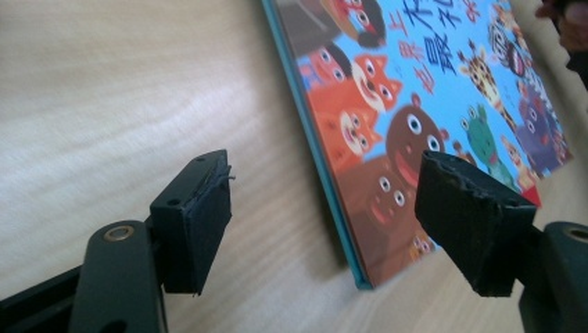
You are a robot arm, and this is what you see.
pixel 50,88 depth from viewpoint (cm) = 9.6
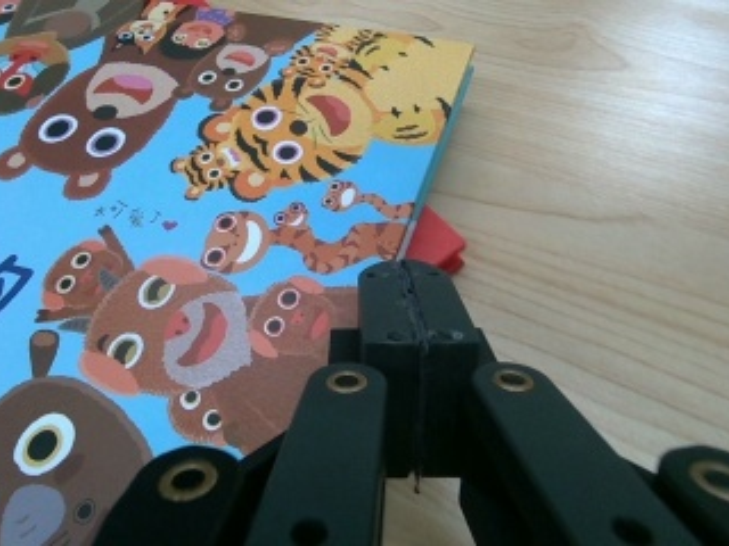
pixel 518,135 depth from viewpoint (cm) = 15.7
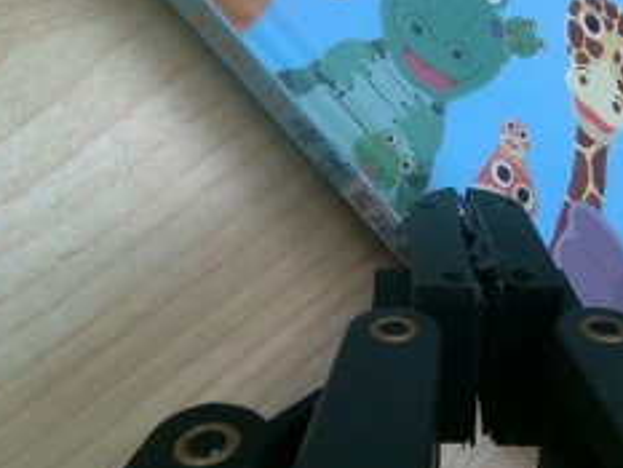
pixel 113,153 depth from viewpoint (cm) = 11.2
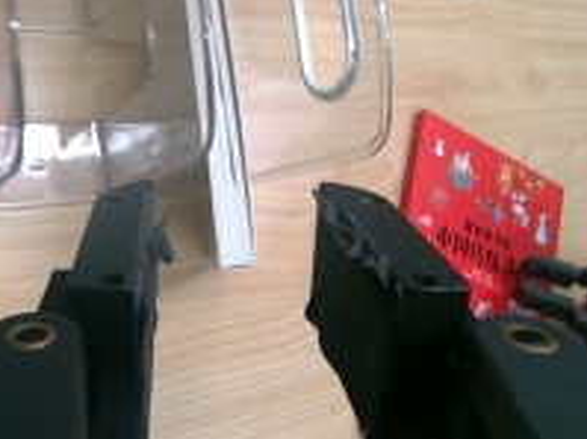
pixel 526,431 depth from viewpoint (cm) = 6.2
